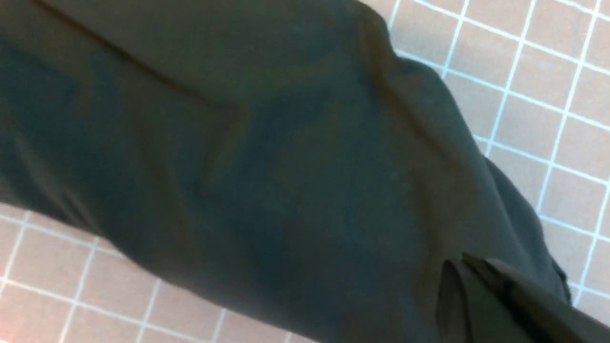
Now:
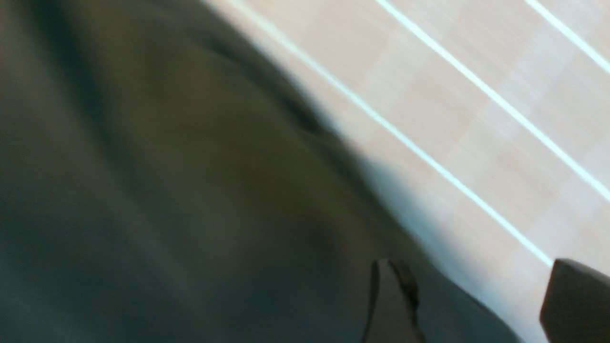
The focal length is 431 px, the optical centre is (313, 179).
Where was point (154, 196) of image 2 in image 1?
out of view
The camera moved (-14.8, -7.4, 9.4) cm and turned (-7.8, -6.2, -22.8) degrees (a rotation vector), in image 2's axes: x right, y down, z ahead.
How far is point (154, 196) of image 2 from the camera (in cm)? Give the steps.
In image 1: out of view, so can't triangulate
Estimated depth ≈ 19.8 cm
